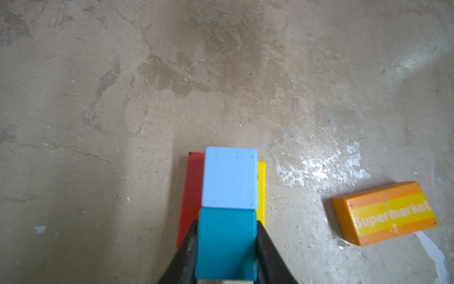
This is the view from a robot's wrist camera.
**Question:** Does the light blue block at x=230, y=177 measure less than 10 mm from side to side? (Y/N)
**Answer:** N.

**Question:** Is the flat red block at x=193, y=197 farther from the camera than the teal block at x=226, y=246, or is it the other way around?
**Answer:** The flat red block.

